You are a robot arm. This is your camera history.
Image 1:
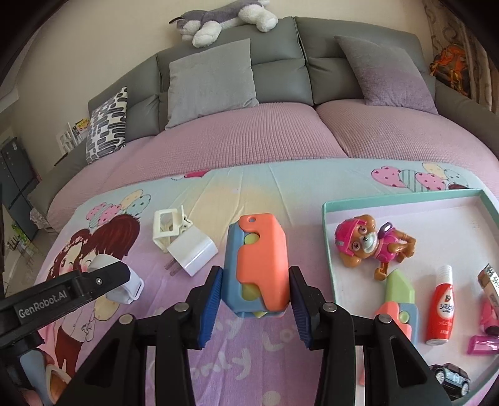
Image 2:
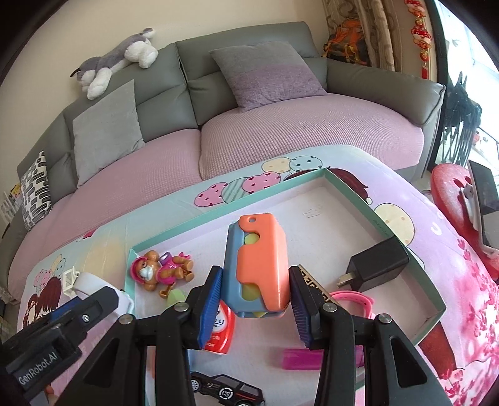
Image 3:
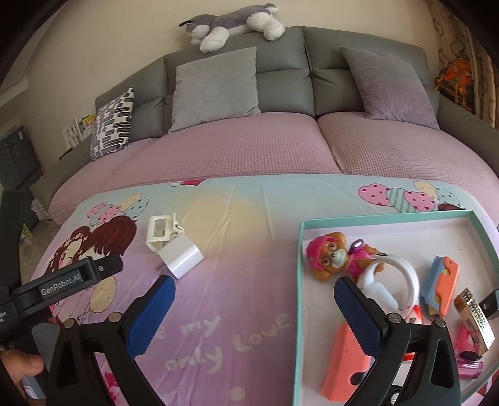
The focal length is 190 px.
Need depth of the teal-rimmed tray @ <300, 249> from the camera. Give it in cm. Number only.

17.8

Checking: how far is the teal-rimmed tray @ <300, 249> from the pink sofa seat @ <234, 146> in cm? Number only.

38.0

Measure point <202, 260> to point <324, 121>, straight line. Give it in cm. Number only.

71.6

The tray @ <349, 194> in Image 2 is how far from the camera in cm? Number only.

21.4

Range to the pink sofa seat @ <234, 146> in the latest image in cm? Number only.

47.2

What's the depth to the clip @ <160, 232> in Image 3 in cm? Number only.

23.7

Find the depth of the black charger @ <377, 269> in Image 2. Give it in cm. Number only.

12.9

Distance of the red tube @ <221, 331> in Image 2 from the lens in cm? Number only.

14.4

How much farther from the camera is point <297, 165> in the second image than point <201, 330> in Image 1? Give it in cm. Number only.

25.0

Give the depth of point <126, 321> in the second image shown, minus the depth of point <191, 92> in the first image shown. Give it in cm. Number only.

-56.5

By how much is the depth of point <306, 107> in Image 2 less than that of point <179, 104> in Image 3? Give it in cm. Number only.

12.9

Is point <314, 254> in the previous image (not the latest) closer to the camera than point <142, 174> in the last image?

Yep

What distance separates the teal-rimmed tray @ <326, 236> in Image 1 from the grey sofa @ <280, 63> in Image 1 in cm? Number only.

89.0

